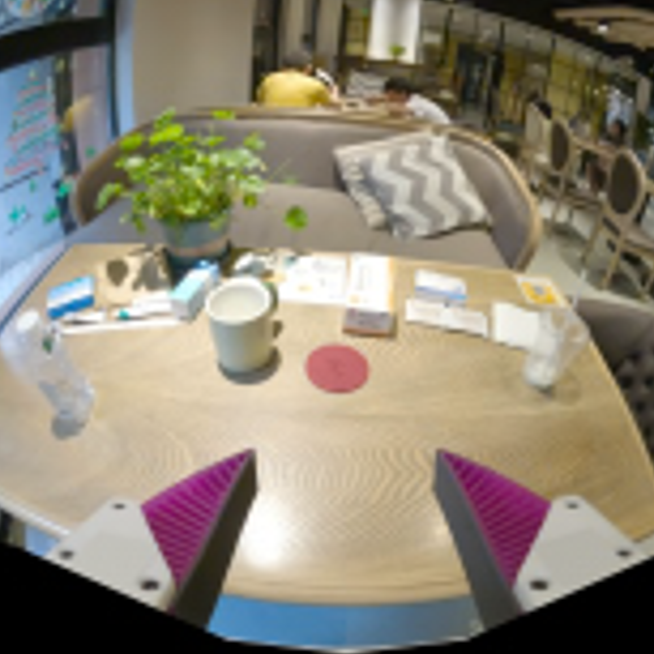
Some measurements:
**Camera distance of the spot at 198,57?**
Maybe 194.0 cm.

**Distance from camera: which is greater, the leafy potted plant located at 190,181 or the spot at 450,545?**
the leafy potted plant located at 190,181

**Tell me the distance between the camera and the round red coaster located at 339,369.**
52.3 cm from the camera.

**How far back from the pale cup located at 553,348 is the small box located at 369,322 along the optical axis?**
10.0 cm, approximately.

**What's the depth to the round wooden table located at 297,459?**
Looks like 41.4 cm.

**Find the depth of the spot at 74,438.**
The camera is 39.5 cm from the spot at 74,438.

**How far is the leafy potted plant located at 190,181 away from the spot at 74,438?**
43.1 cm

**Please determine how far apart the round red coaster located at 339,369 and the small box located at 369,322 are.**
Somewhere around 9.0 cm.

